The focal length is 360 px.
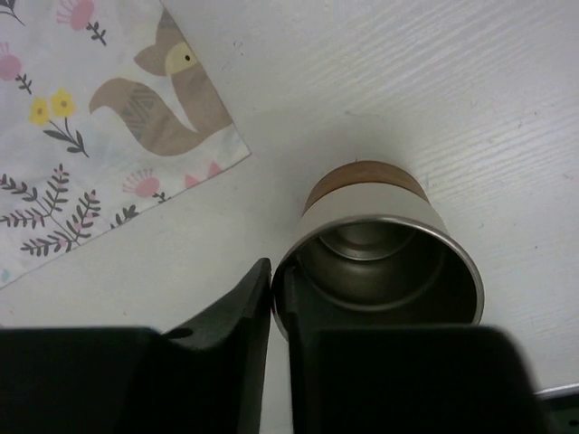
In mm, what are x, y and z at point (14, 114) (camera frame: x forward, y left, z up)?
(204, 160, 61)

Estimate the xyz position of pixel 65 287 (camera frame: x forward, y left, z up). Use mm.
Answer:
(268, 171, -52)

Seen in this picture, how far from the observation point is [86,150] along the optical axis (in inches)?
8.25

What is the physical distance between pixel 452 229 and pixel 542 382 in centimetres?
14.4

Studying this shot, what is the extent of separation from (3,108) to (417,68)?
0.228 meters

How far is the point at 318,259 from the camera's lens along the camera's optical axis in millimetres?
189

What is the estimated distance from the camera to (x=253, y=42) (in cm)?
17.3

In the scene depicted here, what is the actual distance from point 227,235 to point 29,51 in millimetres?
145

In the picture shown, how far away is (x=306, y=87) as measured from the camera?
7.08 inches

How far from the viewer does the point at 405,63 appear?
169mm

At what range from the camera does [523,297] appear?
21.9cm

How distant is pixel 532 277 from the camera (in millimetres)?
212

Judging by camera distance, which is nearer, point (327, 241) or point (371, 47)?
point (371, 47)

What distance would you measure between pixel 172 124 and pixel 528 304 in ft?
0.788

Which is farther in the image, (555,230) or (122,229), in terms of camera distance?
(122,229)

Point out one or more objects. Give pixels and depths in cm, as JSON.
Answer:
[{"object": "cup", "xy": [384, 262], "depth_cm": 18.7}]

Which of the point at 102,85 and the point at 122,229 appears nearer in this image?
the point at 102,85

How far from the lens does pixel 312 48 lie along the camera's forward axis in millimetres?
172
